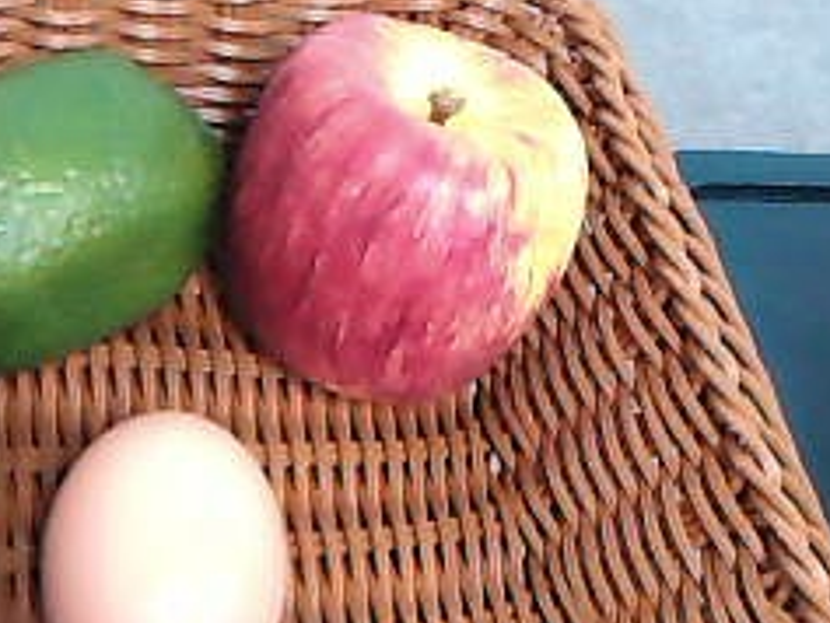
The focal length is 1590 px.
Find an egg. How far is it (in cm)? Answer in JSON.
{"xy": [162, 537], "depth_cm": 27.3}
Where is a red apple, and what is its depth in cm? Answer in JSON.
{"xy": [411, 176], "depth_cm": 29.4}
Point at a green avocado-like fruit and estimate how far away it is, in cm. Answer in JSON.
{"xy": [36, 204], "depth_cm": 28.7}
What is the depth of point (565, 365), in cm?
34.1
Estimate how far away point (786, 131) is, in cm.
46.0
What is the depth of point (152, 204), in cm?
30.1
